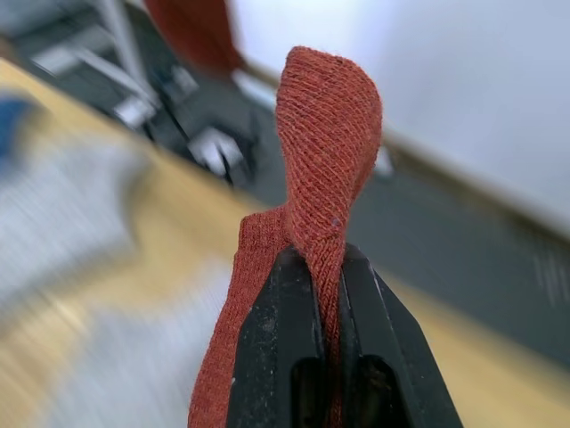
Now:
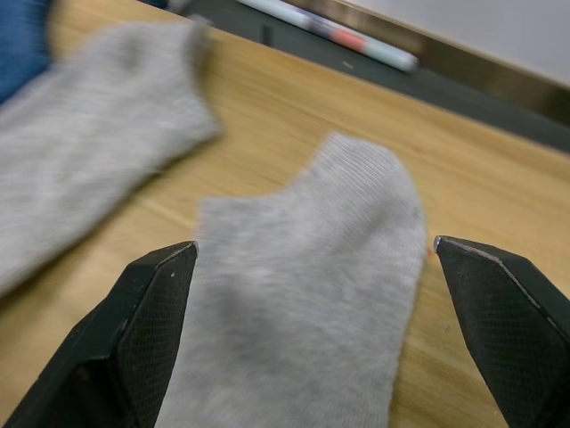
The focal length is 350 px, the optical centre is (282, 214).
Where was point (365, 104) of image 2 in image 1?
hidden
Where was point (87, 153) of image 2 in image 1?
[34, 245]
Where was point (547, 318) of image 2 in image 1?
on the gripper
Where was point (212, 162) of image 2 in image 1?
[144, 268]
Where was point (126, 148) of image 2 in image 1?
[70, 245]
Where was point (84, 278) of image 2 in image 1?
out of view
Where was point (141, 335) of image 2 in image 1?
on the gripper
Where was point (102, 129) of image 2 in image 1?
[55, 224]
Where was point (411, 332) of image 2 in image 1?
out of view
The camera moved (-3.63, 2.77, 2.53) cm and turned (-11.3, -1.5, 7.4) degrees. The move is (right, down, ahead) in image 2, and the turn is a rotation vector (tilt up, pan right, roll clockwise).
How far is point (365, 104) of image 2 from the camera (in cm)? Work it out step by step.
In image 1: hidden, so can't triangulate
Depth ~ 19.8 cm
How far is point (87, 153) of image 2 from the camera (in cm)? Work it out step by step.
In image 1: (34, 245)
Lens distortion: small
Corrected for the turn = (34, 245) rotated by (11.3, 1.5, -7.4) degrees = (51, 206)
Disparity in y = 206 - 153 = 53 px
Pixels from centre = 206 - 214 = -8 px
Depth = (focal length * move down - pixels from centre * move ahead) / disparity = (350 * 2.77 - (-8) * 2.53) / 53 = (969.5 - (-20.24)) / 53 = 989.74 / 53 = 18.7 cm
